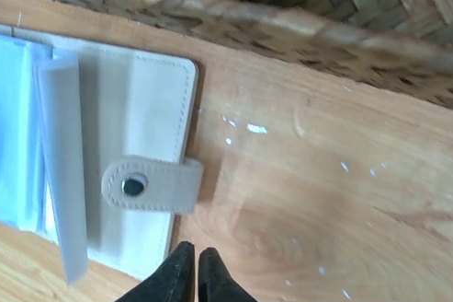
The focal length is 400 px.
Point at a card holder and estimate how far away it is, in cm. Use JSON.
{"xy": [60, 111], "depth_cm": 15.3}
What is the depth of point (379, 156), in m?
0.15
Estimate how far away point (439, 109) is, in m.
0.14
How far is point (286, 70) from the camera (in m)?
0.15
